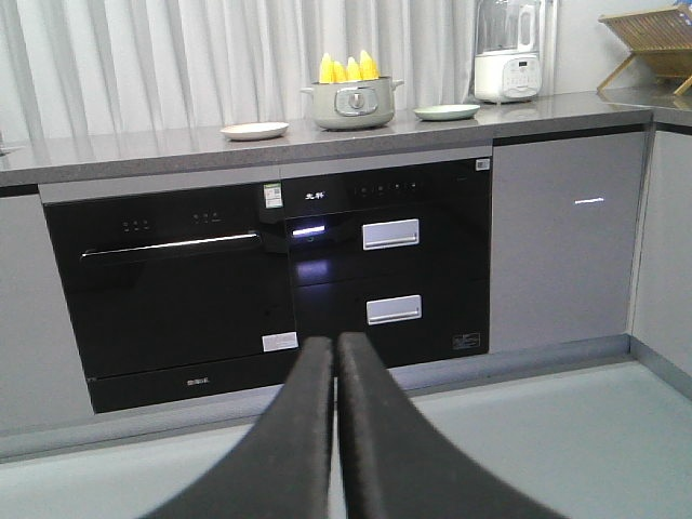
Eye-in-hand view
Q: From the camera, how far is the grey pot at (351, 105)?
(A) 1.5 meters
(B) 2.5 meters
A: (A)
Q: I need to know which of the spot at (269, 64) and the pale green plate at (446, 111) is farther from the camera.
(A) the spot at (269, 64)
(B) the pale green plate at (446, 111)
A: (A)
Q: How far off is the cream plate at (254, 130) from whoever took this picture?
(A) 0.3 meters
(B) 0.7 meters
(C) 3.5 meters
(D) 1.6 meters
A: (D)
